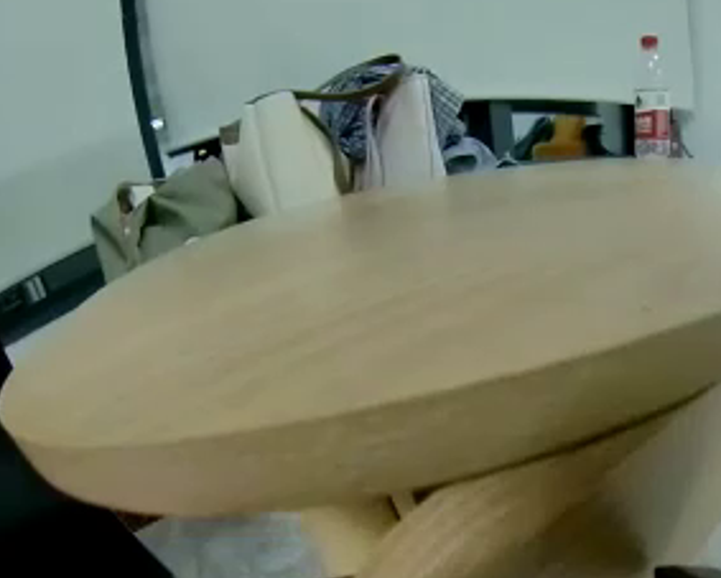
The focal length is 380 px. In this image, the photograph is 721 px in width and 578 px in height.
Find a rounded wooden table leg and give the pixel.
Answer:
(452, 574)

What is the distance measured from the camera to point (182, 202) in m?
0.672

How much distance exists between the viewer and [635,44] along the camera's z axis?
1035mm

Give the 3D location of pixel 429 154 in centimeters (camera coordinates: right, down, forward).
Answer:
(10.8, -23.6, 67.0)

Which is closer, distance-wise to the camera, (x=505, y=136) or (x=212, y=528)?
(x=212, y=528)

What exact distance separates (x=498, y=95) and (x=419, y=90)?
0.512 meters

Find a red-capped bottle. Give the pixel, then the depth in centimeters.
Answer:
[648, 105], 54.1 centimeters

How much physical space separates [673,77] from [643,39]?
36.95 inches

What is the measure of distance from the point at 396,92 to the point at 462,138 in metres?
0.199

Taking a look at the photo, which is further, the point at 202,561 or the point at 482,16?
the point at 482,16

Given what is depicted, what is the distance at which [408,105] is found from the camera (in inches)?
25.51

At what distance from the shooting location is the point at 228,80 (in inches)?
35.01

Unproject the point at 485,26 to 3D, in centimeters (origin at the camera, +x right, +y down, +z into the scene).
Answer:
(27.8, -72.8, 95.4)

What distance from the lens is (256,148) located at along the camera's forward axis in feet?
2.287

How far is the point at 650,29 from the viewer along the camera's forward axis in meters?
1.028

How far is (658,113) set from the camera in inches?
21.00

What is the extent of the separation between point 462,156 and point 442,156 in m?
0.079

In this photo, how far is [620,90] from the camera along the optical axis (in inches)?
42.02
